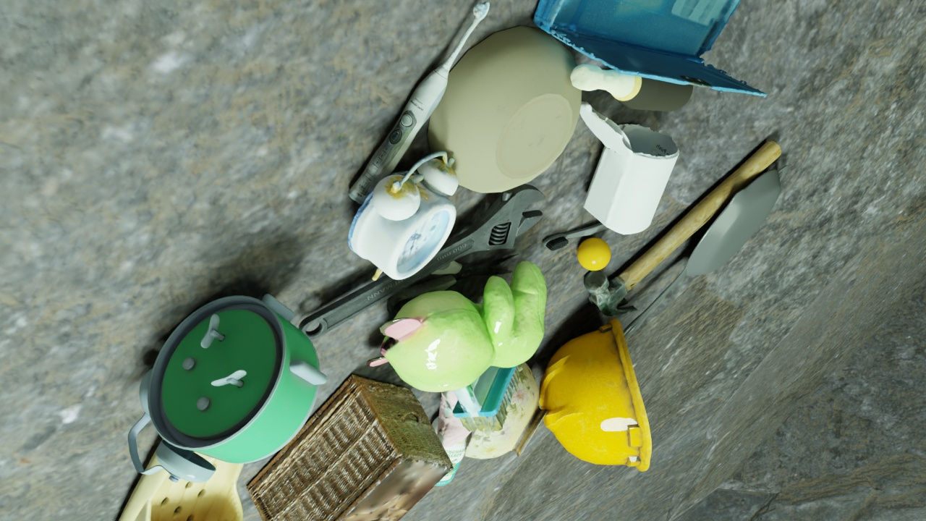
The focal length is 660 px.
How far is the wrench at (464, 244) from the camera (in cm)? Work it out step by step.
Opposite edges: (308, 337), (541, 192)
Real span parallel to the image plane ≈ 26.2 cm
Span in pixels = sqrt((541 - 308)^2 + (337 - 192)^2) = 274 px
Distance = focal length * real span / span in pixels = 660 * 26.2 / 274 = 63.1 cm
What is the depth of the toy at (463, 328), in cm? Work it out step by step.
Opposite edges: (369, 365), (545, 307)
Real span parallel to the image plane ≈ 19.1 cm
Span in pixels = sqrt((545 - 369)^2 + (365 - 307)^2) = 185 px
Distance = focal length * real span / span in pixels = 660 * 19.1 / 185 = 68.1 cm
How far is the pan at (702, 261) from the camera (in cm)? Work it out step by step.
Opposite edges: (764, 172), (633, 331)
Real span parallel to the image plane ≈ 30.0 cm
Span in pixels = sqrt((764 - 633)^2 + (331 - 172)^2) = 206 px
Distance = focal length * real span / span in pixels = 660 * 30.0 / 206 = 96.1 cm
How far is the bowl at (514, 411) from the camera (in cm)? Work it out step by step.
Opposite edges: (530, 368), (466, 457)
Real span parallel to the image plane ≈ 14.4 cm
Span in pixels = sqrt((530 - 466)^2 + (457 - 368)^2) = 110 px
Distance = focal length * real span / span in pixels = 660 * 14.4 / 110 = 86.4 cm
